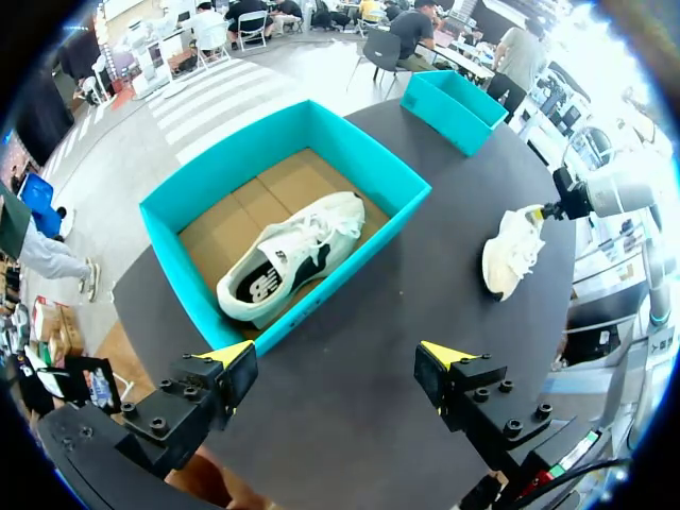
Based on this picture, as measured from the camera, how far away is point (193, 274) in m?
0.33

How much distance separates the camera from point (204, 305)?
27.5 centimetres

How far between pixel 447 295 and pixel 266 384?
1.252 ft

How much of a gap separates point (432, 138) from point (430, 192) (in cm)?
23.6

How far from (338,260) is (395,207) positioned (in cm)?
15.8

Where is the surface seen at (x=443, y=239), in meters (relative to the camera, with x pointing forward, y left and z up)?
(0.457, -0.233, 0.046)

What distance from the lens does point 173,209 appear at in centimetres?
32.5

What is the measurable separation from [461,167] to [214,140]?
5.886 feet

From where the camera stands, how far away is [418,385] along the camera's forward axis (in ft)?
1.16

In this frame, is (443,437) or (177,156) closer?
(443,437)

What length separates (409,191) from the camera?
356 millimetres

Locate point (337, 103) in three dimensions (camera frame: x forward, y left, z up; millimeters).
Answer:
(1771, 7, 1496)

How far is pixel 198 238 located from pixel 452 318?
529mm

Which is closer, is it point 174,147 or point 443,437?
point 443,437

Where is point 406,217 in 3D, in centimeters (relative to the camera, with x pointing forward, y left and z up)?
(34.9, -11.1, 7.0)

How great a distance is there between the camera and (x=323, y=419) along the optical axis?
315 millimetres

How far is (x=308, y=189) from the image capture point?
44.3 centimetres

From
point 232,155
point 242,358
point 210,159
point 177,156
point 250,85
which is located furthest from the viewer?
point 250,85

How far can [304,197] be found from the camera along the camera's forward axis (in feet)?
1.43

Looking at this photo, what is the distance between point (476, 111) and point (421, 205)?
0.69m

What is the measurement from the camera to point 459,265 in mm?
443

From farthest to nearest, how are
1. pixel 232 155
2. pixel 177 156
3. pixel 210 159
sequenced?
pixel 177 156, pixel 232 155, pixel 210 159

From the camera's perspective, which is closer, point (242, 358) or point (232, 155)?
point (242, 358)
